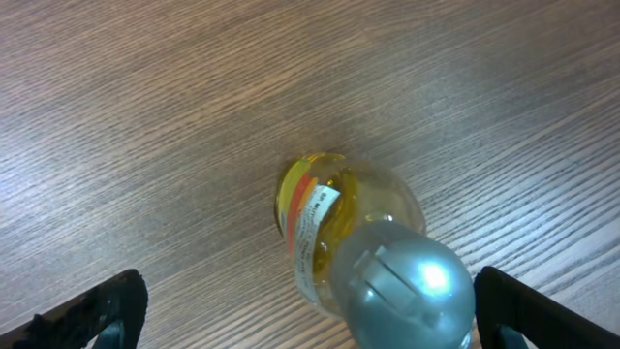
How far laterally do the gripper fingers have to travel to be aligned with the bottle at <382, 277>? 0.6 in to the right
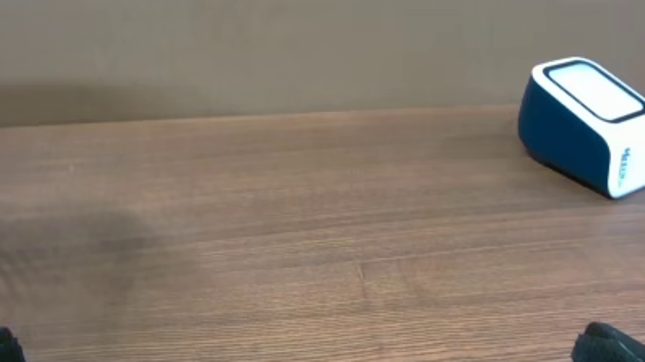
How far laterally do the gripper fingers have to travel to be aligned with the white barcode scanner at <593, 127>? 9.9 in to the right
